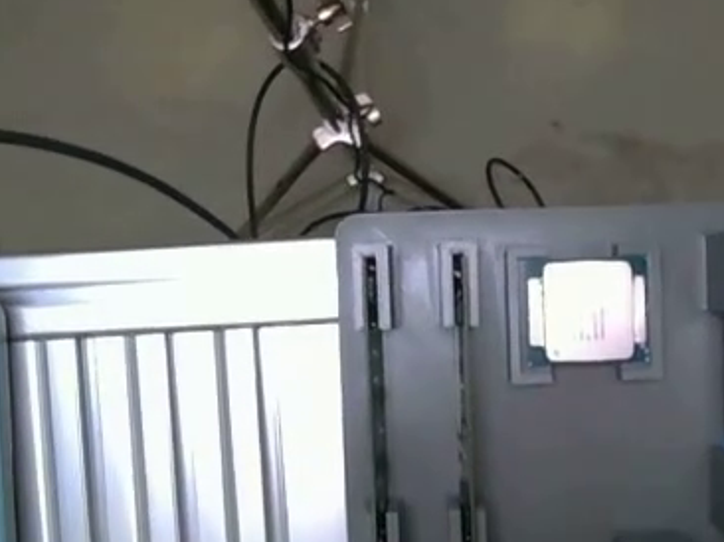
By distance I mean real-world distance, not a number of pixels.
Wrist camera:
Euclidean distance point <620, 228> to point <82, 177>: 1.07 m
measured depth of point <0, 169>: 1.26 m
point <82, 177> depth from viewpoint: 1.25 m
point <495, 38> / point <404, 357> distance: 0.97 m
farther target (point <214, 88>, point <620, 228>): point <214, 88>
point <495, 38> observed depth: 1.21 m
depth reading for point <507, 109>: 1.20 m
